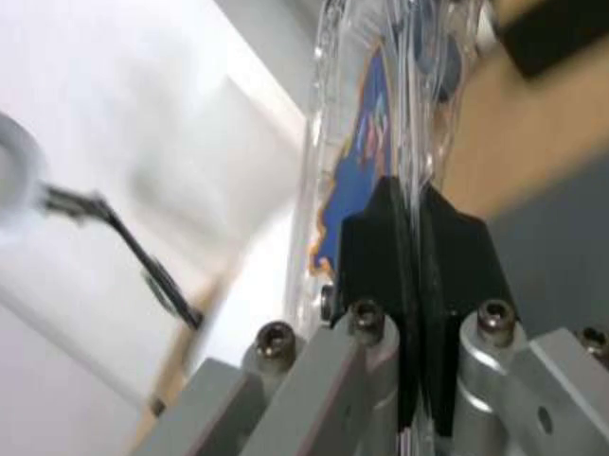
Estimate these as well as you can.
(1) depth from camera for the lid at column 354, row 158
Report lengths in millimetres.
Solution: Around 158 mm.
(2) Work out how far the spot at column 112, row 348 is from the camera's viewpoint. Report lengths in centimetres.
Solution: Around 122 cm.
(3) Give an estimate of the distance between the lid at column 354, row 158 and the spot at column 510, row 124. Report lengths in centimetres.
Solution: Around 34 cm.
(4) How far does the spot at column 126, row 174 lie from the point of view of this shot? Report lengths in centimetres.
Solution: Around 87 cm.
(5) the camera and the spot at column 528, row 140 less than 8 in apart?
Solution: No.
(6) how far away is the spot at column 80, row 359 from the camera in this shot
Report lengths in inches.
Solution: Around 50 in.
